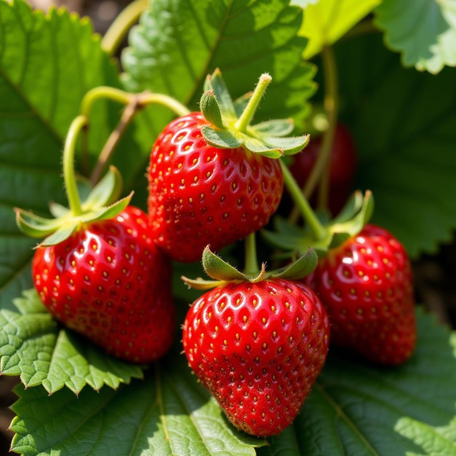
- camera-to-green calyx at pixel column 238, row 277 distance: 19 cm
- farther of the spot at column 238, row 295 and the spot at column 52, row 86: The spot at column 52, row 86
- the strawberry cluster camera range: 19 cm
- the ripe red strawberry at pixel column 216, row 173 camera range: 19 cm
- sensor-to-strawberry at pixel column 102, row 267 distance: 20 cm
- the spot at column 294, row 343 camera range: 19 cm
